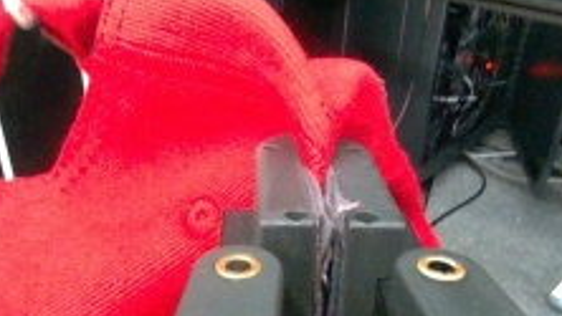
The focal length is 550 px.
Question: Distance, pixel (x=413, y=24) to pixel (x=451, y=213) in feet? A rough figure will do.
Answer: 2

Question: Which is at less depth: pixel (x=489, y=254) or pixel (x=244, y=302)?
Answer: pixel (x=244, y=302)

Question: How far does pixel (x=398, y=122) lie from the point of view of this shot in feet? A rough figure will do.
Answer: 6

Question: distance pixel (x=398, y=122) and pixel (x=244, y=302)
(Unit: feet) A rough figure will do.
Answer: 6

